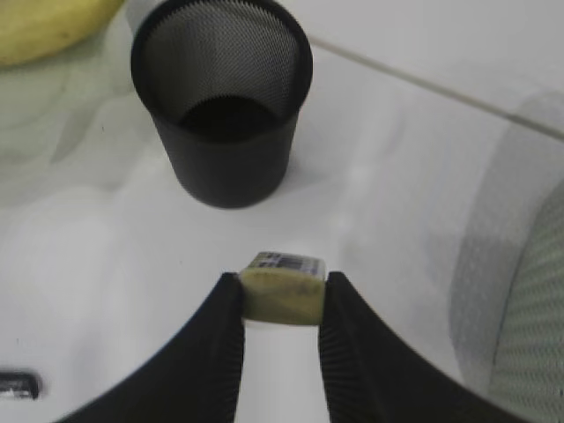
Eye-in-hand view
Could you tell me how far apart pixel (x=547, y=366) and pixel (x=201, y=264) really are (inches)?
Approximately 7.5 inches.
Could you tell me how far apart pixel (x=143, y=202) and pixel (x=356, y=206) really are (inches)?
Approximately 5.6 inches.
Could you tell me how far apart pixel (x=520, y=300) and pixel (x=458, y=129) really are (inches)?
Approximately 4.9 inches.
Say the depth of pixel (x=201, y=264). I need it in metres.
I'd estimate 0.273 metres.
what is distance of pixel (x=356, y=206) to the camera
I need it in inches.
Estimated at 11.5 inches.
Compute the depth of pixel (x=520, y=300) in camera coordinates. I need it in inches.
10.0 inches, roughly.
